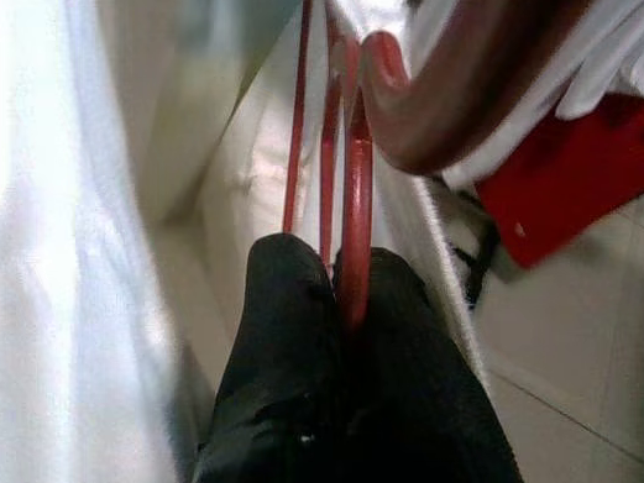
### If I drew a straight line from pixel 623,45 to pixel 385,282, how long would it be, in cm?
approximately 60.1 cm

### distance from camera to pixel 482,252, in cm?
approximately 103.3 cm

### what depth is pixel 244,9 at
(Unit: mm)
approximately 161 mm

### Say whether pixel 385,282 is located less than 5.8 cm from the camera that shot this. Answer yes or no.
no

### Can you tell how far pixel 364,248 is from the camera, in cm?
approximately 7.3 cm

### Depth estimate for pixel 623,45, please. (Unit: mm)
approximately 541 mm

